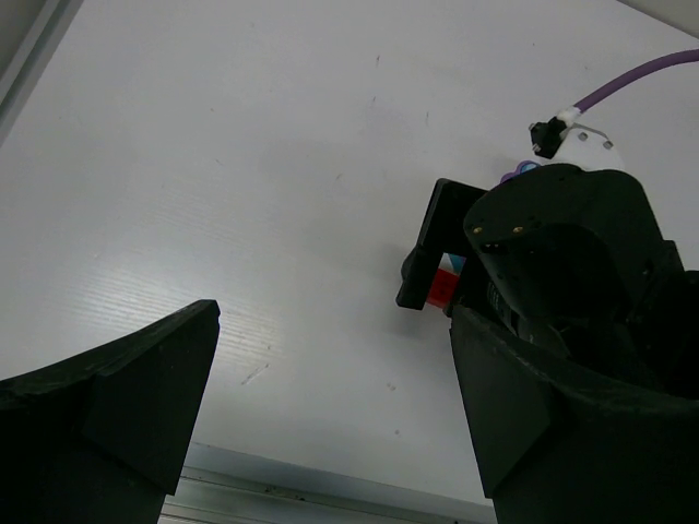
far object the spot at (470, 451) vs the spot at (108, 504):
The spot at (470, 451)
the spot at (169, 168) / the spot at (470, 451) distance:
38.6 cm
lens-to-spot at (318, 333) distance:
39.3 cm
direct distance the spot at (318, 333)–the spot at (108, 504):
30.9 cm
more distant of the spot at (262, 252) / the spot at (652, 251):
The spot at (262, 252)
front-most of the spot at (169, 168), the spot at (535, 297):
The spot at (535, 297)
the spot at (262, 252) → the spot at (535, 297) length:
26.7 cm
